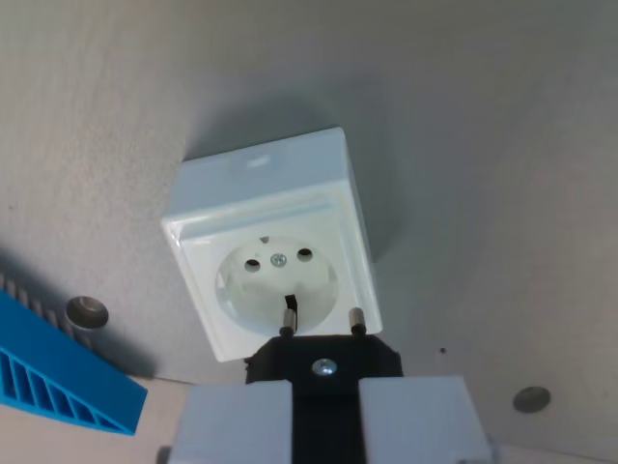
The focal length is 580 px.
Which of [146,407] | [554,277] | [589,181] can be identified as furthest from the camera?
[146,407]

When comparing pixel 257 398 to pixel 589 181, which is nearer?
pixel 257 398

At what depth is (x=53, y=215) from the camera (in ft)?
0.80

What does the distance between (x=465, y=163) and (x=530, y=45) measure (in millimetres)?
45

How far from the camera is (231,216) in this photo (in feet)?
0.63

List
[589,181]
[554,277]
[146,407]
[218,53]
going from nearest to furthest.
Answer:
1. [218,53]
2. [589,181]
3. [554,277]
4. [146,407]

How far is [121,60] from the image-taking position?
21.2 cm

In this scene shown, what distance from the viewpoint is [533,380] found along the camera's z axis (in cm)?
28.0

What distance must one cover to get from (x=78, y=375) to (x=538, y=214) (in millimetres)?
194

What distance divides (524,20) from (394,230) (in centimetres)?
8.7

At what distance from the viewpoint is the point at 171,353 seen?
0.27 meters

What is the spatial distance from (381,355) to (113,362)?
0.19 meters

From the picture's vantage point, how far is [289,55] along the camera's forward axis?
209 millimetres

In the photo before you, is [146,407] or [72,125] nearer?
[72,125]

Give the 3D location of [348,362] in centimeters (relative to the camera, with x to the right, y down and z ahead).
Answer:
(0.7, 2.5, 11.7)

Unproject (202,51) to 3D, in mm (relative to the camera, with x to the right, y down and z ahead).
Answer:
(-36, -60, 210)

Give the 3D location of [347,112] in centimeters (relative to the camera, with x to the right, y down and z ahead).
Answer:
(1.3, -4.2, 21.8)

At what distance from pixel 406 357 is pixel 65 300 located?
0.15 metres

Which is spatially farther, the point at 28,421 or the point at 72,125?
the point at 28,421

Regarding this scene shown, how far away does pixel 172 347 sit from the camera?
0.27m

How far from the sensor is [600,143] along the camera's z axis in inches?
8.78

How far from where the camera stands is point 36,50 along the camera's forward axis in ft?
0.70

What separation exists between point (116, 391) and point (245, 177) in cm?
12.1
